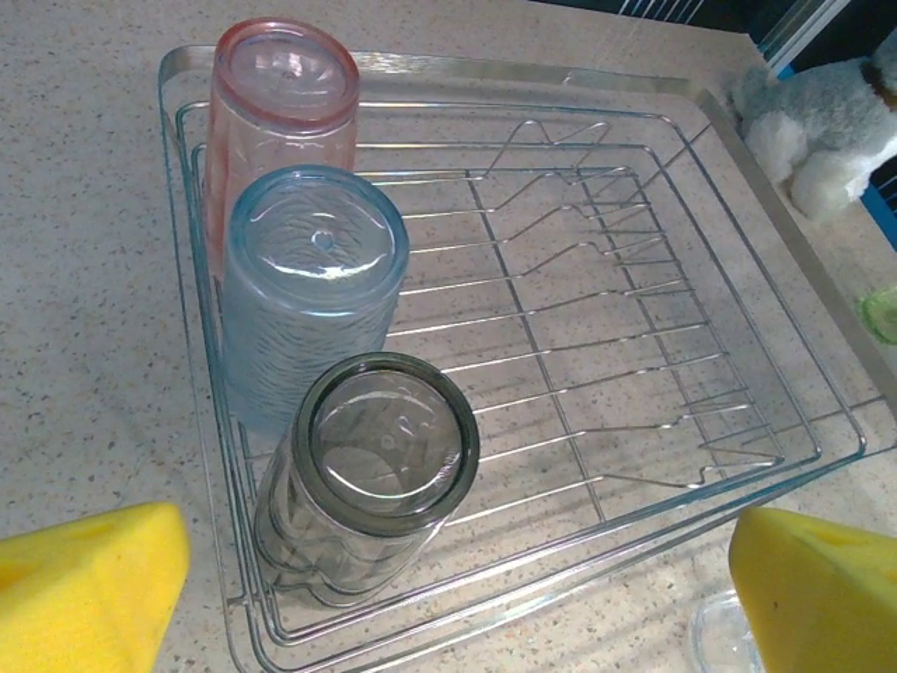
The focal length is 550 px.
**Question:** How far does the TCP still need to travel forward to reach the level of the smoky grey cup at 377,452?
[1] 2.7 inches [2] 5.1 inches
**Answer:** 1

**Question:** How far should the hand move laterally to line up with the pink cup at 285,89?
[1] right by 2.8 inches [2] left by 2.8 inches
**Answer:** 2

**Question:** Would the tool's pointing direction hit within 0.7 inches of the smoky grey cup at 377,452?
[1] No [2] Yes
**Answer:** 1

**Question:** Would the blue cup at 313,262 remain out ahead of the end effector after it moves 2 inches forward?
[1] Yes [2] No
**Answer:** 1

**Question:** The blue cup at 313,262 is on the left or the right of the end effector?
[1] right [2] left
**Answer:** 2

